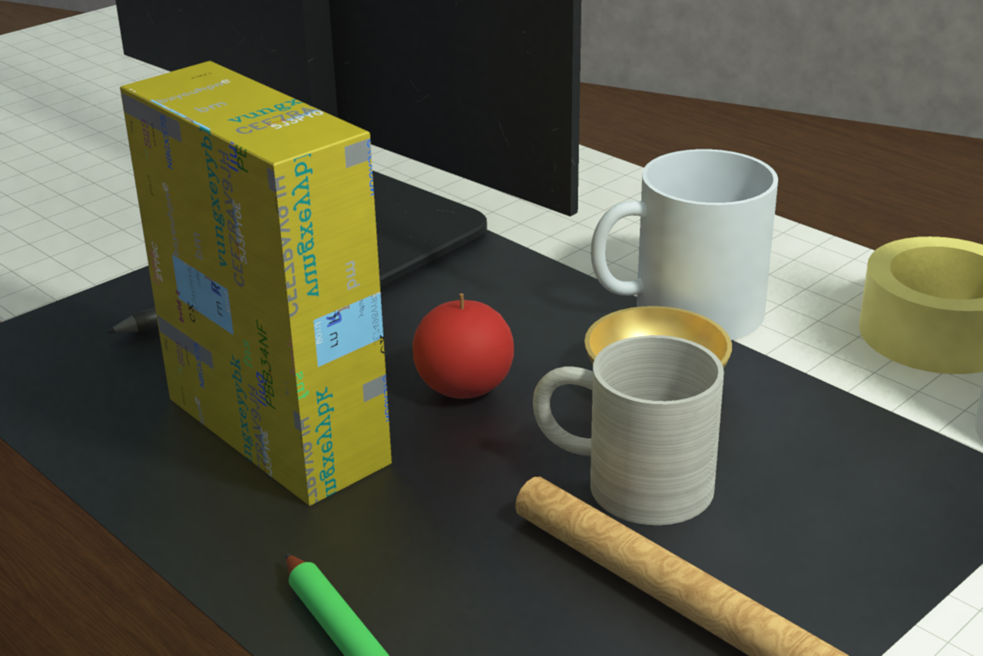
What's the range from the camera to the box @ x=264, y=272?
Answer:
Around 73.8 centimetres.
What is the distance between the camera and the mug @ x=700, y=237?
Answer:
Around 91.0 centimetres.
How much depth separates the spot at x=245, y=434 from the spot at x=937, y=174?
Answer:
Around 207.1 centimetres.
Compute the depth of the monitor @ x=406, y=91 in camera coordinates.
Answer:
Around 98.4 centimetres.
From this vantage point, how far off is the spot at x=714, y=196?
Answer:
Around 98.8 centimetres.
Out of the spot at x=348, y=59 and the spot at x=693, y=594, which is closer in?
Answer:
The spot at x=693, y=594.
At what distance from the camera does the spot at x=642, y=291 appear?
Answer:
Around 96.6 centimetres.
